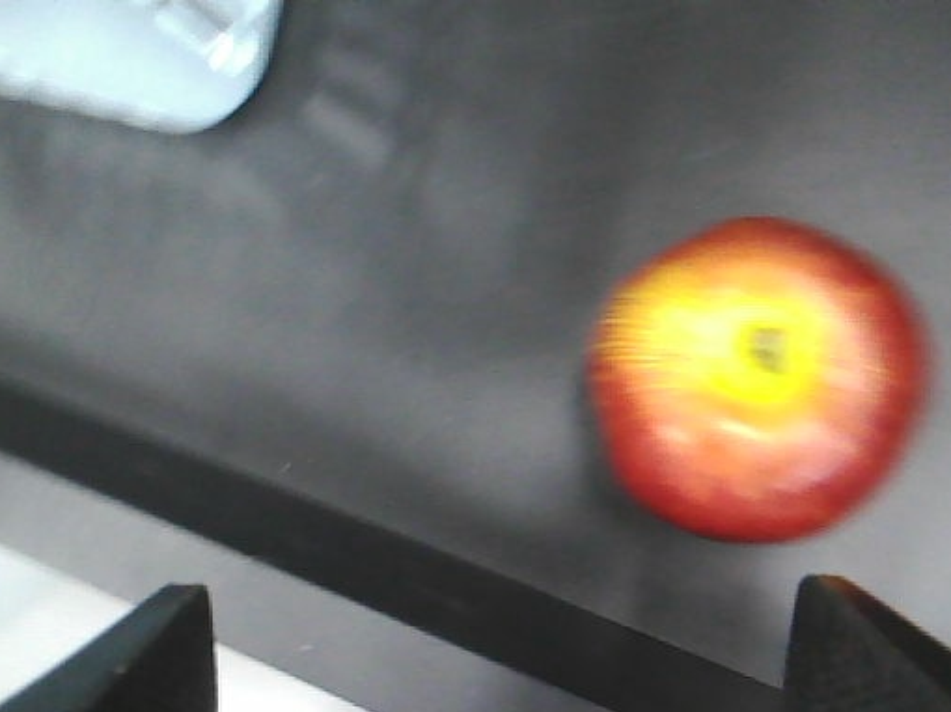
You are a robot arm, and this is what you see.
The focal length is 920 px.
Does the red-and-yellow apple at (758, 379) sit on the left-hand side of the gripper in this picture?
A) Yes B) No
B
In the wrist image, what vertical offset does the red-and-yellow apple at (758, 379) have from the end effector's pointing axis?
Up by 0.008 m
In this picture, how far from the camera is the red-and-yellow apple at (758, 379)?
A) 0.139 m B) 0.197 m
B
